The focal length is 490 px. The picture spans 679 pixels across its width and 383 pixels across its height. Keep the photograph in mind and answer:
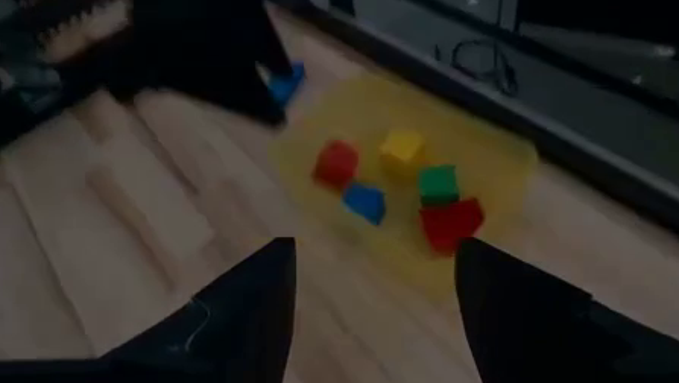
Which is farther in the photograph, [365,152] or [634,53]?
[634,53]

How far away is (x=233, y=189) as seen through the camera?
478 mm

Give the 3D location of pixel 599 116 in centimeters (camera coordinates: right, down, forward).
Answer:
(80.6, -23.4, 153.4)

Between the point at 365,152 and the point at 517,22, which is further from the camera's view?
the point at 517,22

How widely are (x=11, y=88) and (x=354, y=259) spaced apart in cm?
47.3

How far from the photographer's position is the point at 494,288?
0.285 feet

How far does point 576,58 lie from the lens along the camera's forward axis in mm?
1691

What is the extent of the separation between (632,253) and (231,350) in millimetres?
390

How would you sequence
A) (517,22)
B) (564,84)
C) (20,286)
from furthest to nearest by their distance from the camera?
1. (517,22)
2. (564,84)
3. (20,286)

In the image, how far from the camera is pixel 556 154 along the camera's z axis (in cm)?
42.5

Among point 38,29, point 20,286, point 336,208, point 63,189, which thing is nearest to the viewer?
point 336,208

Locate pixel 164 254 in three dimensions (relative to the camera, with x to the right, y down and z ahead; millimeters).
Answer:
(-157, 57, 445)

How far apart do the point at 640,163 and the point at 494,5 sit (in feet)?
2.949

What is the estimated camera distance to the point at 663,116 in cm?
149.0

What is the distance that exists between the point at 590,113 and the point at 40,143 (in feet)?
4.939

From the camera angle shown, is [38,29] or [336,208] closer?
[336,208]

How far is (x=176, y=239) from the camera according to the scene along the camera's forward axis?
45.4 cm

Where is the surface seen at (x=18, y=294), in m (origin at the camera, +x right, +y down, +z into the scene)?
(-0.292, 0.093, 0.447)

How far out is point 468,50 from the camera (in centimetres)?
182.7

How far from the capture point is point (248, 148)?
507mm

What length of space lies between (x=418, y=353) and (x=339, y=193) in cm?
15.3

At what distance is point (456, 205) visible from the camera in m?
0.397

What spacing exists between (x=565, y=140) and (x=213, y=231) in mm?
321
